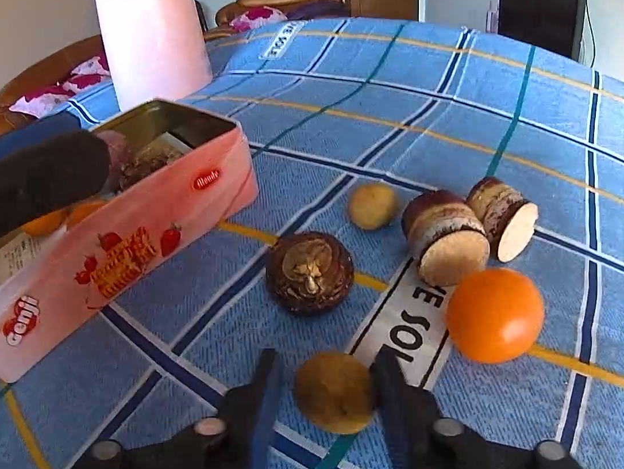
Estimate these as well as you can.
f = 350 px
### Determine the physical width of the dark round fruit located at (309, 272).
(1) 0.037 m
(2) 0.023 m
1

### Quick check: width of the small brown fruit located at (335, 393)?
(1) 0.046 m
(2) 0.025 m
2

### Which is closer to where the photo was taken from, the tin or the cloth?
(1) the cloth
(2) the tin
2

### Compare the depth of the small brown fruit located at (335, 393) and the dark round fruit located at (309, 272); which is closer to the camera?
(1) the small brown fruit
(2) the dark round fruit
1

